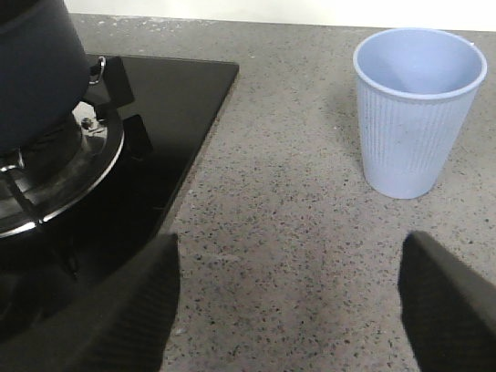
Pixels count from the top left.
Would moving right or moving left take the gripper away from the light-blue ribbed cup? left
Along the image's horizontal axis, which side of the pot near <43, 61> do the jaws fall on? right
